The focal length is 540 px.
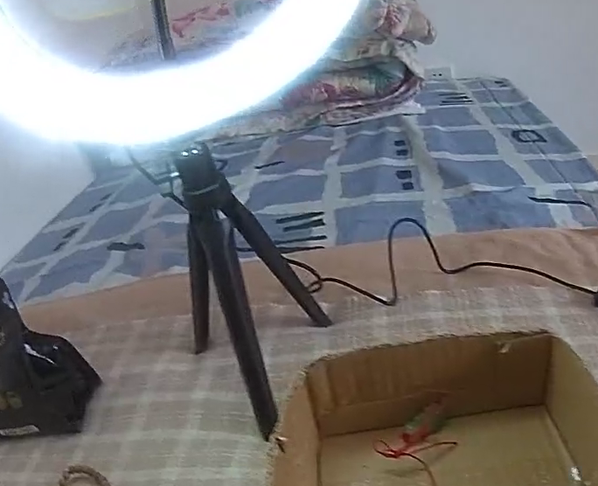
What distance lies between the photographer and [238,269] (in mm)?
365

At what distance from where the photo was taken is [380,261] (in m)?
0.54

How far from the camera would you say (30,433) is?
415 mm

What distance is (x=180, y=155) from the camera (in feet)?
1.14

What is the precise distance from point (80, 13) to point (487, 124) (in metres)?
0.99

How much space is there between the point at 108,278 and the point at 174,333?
218 millimetres

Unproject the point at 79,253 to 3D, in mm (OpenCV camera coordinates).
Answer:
(-344, 0, 803)

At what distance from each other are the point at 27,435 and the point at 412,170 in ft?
2.09

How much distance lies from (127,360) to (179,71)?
286 mm

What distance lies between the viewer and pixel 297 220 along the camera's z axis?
0.71m

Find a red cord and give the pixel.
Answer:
(413, 451)

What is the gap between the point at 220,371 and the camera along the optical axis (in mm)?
433

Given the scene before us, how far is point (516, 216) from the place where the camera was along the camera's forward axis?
2.017ft

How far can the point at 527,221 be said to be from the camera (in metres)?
0.59

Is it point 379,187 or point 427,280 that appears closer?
point 427,280

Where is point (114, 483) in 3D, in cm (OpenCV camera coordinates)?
(-13.8, 16.3, 34.3)

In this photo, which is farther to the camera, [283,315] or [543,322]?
[283,315]

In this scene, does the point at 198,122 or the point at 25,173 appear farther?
the point at 25,173
